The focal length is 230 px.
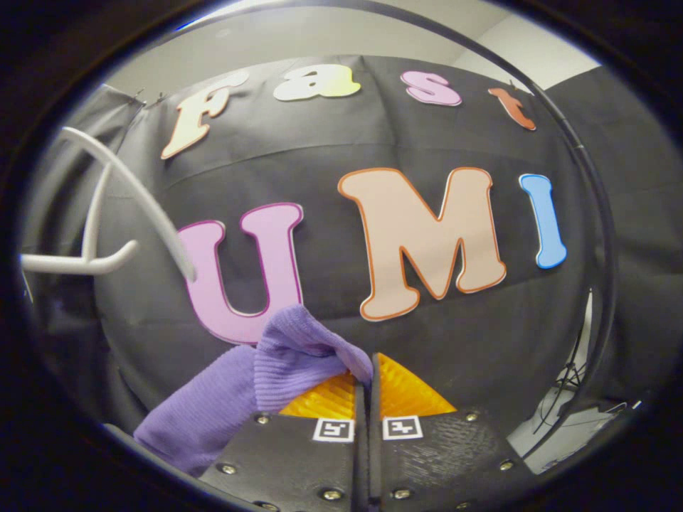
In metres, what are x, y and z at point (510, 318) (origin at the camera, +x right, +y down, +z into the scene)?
(0.391, 0.167, 0.402)

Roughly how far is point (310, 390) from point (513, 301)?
0.524 metres

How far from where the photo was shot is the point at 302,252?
391mm

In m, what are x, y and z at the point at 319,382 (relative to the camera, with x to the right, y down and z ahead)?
(-0.013, 0.074, 0.100)

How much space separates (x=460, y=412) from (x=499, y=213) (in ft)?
1.711

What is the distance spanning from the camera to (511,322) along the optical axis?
0.401 meters

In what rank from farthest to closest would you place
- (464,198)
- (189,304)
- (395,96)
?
(395,96), (464,198), (189,304)

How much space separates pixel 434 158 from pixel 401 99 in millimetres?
264

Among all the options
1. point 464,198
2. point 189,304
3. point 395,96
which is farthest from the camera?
point 395,96

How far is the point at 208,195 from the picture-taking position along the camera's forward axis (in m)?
0.403

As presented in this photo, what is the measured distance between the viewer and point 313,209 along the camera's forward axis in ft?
1.313

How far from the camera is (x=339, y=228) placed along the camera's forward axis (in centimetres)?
39.6

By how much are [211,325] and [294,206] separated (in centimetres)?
29.8

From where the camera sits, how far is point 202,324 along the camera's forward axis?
35.7 cm

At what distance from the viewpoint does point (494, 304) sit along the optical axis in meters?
0.404

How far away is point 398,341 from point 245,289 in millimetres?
302

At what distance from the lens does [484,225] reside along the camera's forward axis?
1.356 feet

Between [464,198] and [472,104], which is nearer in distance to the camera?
[464,198]

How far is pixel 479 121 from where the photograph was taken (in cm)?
47.6

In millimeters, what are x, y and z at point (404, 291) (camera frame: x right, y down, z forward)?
(112, 73, 388)

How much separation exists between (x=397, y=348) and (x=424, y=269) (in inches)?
6.99

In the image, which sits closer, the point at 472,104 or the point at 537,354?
the point at 537,354
